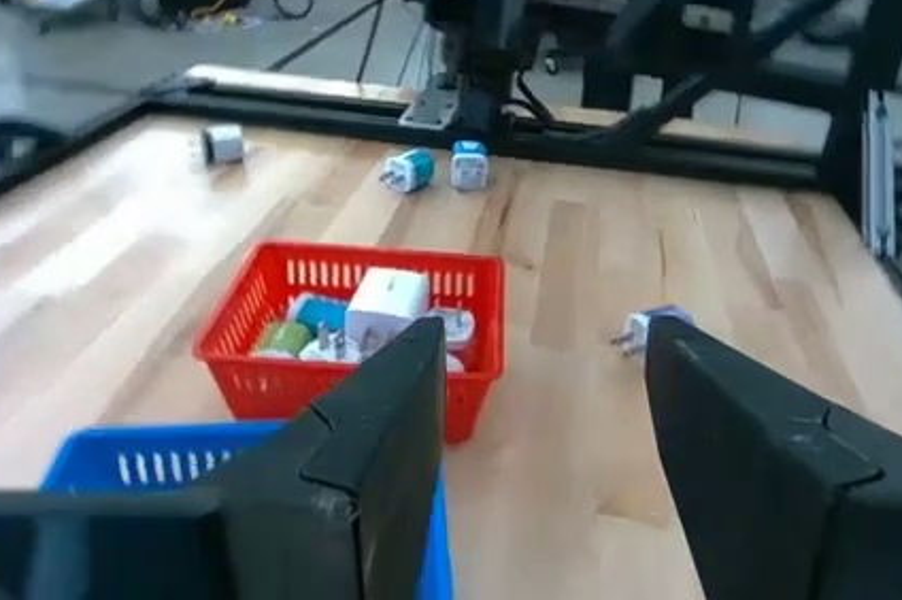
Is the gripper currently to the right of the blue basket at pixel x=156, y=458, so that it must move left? yes
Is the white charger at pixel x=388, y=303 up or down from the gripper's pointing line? down
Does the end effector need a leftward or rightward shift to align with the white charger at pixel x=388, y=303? left
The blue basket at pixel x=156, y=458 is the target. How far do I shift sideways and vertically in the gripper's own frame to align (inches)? 5.9 to the left, 5.4 down
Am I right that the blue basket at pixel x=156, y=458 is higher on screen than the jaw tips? no
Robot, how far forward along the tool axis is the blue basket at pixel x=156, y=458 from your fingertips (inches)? 5.5
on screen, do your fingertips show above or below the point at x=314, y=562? above
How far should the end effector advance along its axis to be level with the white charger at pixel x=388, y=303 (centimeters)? 25.0
